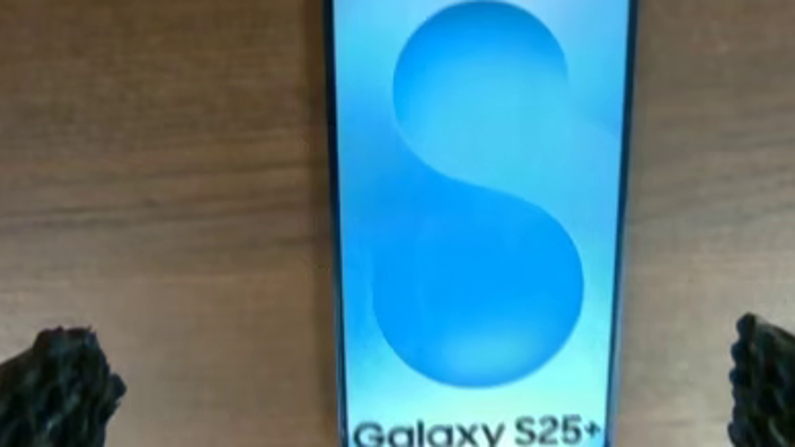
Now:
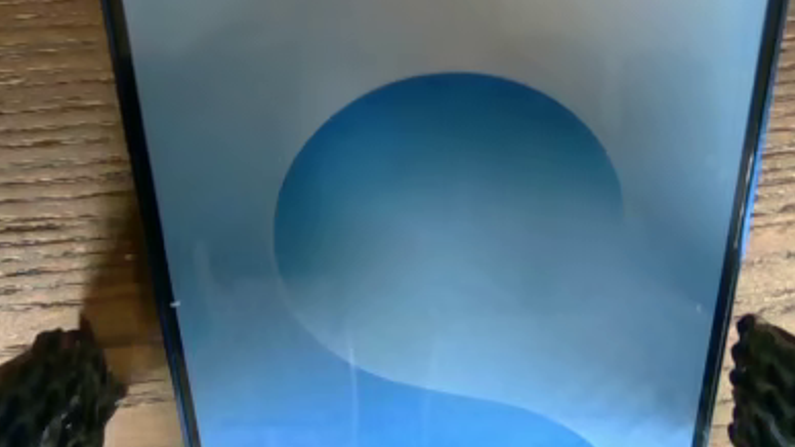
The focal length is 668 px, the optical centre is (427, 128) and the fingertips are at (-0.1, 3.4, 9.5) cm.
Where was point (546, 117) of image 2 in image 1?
[525, 22]
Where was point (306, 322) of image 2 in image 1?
[403, 135]
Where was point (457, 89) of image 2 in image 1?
[485, 8]
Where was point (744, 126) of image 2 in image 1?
[626, 30]
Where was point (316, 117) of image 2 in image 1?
[418, 21]
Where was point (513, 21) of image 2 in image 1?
out of view
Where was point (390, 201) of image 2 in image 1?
[450, 65]
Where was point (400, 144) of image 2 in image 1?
[457, 36]
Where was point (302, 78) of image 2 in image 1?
[412, 2]
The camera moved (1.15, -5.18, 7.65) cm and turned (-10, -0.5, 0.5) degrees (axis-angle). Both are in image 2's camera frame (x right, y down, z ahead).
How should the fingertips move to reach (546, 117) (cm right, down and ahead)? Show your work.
Same point in image 1: (525, 22)
Lens distortion: small
Without the rotation = (525, 22) rotated by (10, 0.5, -0.5) degrees = (534, -103)
Parallax in y = -103 − 117 = -220 px
Pixels from centre = -103 − 128 = -231 px
Depth = (focal length × move down − pixels from centre × move ahead) ÷ parallax = (668 × (-5.18) − (-231) × 7.65) ÷ (-220) = (-3460.24 − (-1767.15)) ÷ (-220) = -1693.09 ÷ (-220) = 7.7 cm
Right of the camera = (x − centre x) × depth ÷ focal length = (546 − 427) × 7.7 ÷ 668 = 1.4 cm
Down from the camera = (y − centre y) × depth ÷ focal length = (117 − 128) × 7.7 ÷ 668 = -0.1 cm
Offset = (right, down, depth) − fingertips = (1.4, -0.1, 7.7) − (-0.1, 3.4, 9.5) = (1.5, -3.5, -1.8) cm
Between the fingers? no
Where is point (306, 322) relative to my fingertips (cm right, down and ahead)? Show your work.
Same point in image 1: (403, 135)
Lens distortion: small
Without the rotation = (403, 135) rotated by (10, 0.5, -0.5) degrees = (408, 18)
Parallax in y = 18 − 322 = -304 px
Pixels from centre = 18 − 128 = -110 px
Depth = (focal length × move down − pixels from centre × move ahead) ÷ parallax = (668 × (-5.18) − (-110) × 7.65) ÷ (-304) = (-3460.24 − (-841.5)) ÷ (-304) = -2618.74 ÷ (-304) = 8.6 cm
Right of the camera = (x − centre x) × depth ÷ focal length = (306 − 427) × 8.6 ÷ 668 = -1.6 cm
Down from the camera = (y − centre y) × depth ÷ focal length = (322 − 128) × 8.6 ÷ 668 = 2.5 cm
Offset = (right, down, depth) − fingertips = (-1.6, 2.5, 8.6) − (-0.1, 3.4, 9.5) = (-1.5, -0.9, -0.9) cm
Between the fingers? maybe
